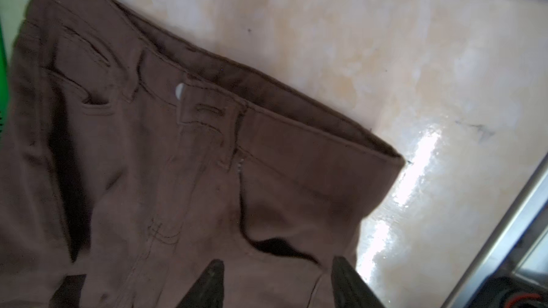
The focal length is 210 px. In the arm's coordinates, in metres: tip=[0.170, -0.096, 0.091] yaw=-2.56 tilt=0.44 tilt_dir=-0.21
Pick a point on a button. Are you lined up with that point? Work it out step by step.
Button: at (180, 85)
Where the gripper would land: (305, 211)
Offset right in the image ~ -0.107 m
Offset up in the image ~ 0.097 m
Image right, in the arm's axes = (cos(yaw), sin(yaw)) = (cos(-2.56), sin(-2.56)) = (-0.836, -0.549)
Image up, in the arm's axes = (-sin(yaw), cos(yaw)) = (0.549, -0.836)
Move = offset right * image right + offset up * image up = -0.107 * (-0.836, -0.549) + 0.097 * (0.549, -0.836) = (0.143, -0.022) m
Target = tip + move = (0.170, -0.096) + (0.143, -0.022) = (0.313, -0.118) m
Distance to move = sqrt(0.143**2 + (-0.022)**2) = 0.145 m
Lined up (within 0.02 m)? 0.145 >= 0.02, so no
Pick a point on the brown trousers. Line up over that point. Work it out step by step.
Brown trousers: at (142, 181)
Where the gripper would land: (305, 211)
Offset right in the image ~ -0.156 m
Offset up in the image ~ 0.015 m
Image right, in the arm's axes = (cos(yaw), sin(yaw)) = (cos(-2.56), sin(-2.56)) = (-0.836, -0.549)
Image up, in the arm's axes = (-sin(yaw), cos(yaw)) = (0.549, -0.836)
Move = offset right * image right + offset up * image up = -0.156 * (-0.836, -0.549) + 0.015 * (0.549, -0.836) = (0.139, 0.073) m
Target = tip + move = (0.170, -0.096) + (0.139, 0.073) = (0.309, -0.023) m
Distance to move = sqrt(0.139**2 + 0.073**2) = 0.157 m
Lined up already (within 0.02 m)? 0.157 >= 0.02, so no
